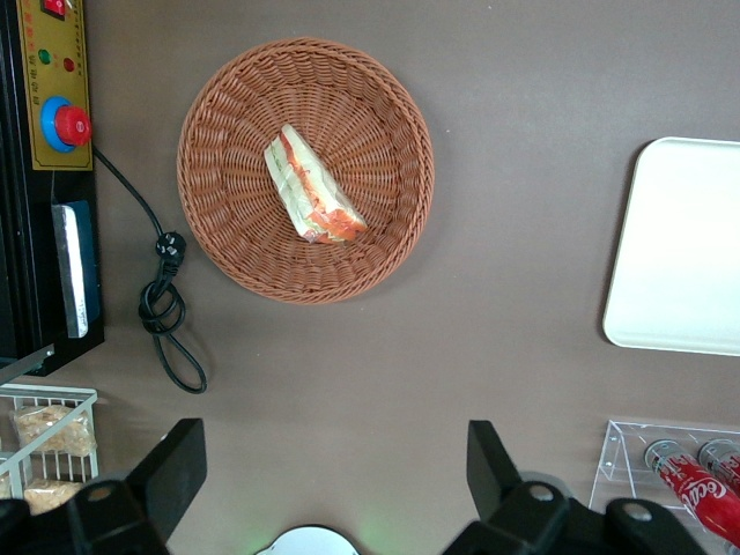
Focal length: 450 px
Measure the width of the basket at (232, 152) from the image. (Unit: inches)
~11.5 inches
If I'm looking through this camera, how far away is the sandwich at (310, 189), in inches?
~18.1 inches
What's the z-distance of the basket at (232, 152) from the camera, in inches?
~21.4 inches
